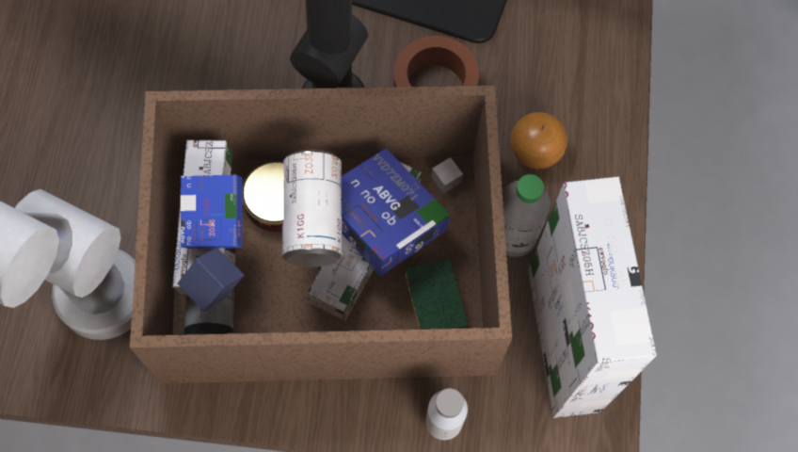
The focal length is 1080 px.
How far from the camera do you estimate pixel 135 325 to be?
1131 millimetres

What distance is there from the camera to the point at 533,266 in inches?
51.25

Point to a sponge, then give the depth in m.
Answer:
(436, 296), 1.296 m

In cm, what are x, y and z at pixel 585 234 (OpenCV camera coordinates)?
(18.4, 0.8, 106.1)

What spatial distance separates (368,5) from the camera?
1.461m

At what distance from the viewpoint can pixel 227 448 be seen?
6.594 ft

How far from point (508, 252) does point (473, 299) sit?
0.074 meters

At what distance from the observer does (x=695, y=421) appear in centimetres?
204.4

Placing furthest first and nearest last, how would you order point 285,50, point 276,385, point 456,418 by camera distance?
point 285,50 → point 276,385 → point 456,418

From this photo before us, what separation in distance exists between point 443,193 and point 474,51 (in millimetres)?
214

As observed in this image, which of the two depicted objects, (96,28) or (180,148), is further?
(96,28)

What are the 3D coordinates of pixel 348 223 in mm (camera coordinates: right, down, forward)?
(-58, -3, 1249)

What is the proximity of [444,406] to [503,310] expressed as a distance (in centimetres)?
12.4

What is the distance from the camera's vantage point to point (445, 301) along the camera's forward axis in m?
1.294

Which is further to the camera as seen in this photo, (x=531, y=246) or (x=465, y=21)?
(x=465, y=21)

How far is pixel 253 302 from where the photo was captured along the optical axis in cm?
131.6

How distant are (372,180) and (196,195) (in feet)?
0.685

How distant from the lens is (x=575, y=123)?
1.414m
